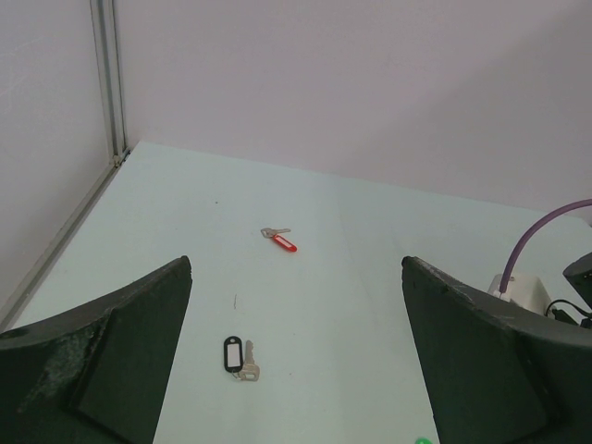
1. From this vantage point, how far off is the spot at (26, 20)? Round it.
about 44 cm
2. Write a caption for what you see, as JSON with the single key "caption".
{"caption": "Two small keys with tags lying on a pale tabletop, seen between dark gripper fingers"}
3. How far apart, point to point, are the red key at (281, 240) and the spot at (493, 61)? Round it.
about 52 cm
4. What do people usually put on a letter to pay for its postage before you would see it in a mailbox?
A stamp
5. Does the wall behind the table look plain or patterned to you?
Plain
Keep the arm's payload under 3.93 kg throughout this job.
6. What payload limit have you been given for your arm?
My arm's payload must stay under 3.93 kg.
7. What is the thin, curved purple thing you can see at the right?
A cable or tube
